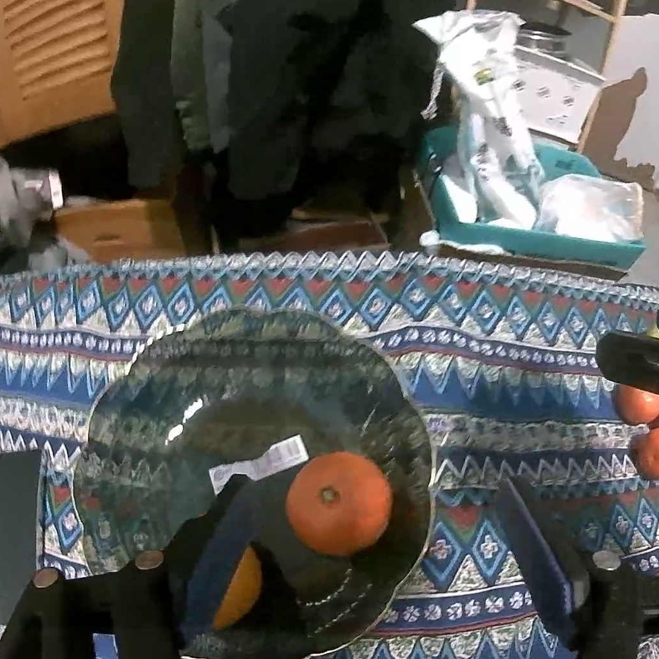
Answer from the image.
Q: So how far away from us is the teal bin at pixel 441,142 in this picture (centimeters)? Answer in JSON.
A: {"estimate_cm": 54.1}
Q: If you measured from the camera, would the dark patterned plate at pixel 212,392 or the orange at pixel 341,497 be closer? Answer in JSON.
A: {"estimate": "orange"}
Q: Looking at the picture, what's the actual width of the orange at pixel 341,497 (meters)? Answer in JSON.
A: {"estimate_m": 0.060}
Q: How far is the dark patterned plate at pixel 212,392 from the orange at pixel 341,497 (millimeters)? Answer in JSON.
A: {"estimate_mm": 147}
